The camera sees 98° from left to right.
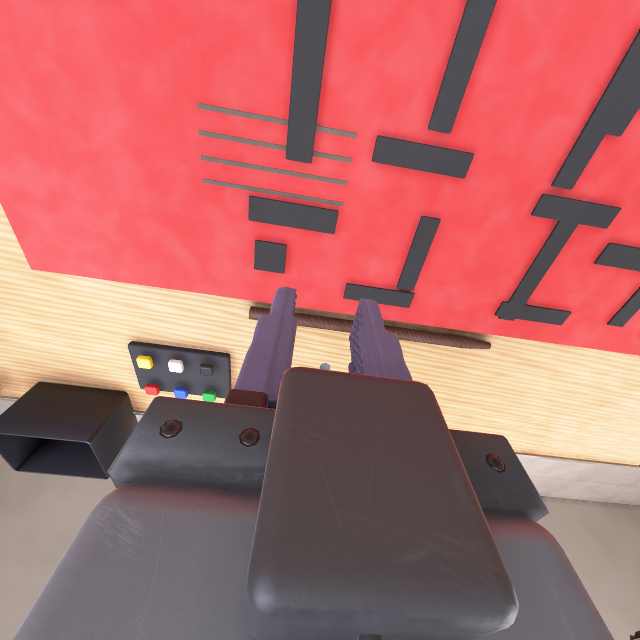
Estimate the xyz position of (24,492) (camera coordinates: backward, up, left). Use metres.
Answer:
(-1.948, -1.204, 2.063)

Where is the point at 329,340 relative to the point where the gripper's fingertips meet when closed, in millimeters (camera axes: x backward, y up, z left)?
(-397, -44, -16)

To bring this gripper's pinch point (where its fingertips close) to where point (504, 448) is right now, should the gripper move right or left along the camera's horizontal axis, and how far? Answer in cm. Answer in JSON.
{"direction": "right", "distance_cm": 4.6}

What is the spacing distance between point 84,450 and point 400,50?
3.149ft

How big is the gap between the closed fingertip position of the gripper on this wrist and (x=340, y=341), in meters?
0.403

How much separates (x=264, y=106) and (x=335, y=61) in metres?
0.095

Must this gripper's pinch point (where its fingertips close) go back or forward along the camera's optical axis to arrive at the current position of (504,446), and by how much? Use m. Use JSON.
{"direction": "back", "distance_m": 0.084}

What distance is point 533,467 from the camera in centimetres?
225.2

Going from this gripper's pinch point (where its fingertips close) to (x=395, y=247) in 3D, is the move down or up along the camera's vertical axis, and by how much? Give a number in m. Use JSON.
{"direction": "up", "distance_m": 0.111}

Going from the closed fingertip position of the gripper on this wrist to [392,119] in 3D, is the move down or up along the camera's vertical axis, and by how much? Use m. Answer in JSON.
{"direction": "up", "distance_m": 0.246}

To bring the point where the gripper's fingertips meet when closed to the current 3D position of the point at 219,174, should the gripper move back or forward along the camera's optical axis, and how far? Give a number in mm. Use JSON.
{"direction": "forward", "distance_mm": 227}

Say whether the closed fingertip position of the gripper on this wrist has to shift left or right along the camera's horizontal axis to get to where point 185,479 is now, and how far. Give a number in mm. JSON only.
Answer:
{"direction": "left", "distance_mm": 29}

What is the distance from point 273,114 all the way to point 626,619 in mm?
3491

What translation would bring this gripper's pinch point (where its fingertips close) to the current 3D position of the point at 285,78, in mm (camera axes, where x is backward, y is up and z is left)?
(-169, 280, 43)

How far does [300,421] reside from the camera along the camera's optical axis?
45 mm

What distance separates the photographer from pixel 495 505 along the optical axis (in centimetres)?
6.1

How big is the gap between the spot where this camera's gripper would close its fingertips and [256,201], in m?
0.305

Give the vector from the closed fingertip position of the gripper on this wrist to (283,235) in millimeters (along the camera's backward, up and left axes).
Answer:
(-273, 127, 59)

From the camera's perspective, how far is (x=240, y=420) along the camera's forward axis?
0.068 metres

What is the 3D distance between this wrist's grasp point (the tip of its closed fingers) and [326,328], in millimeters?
353
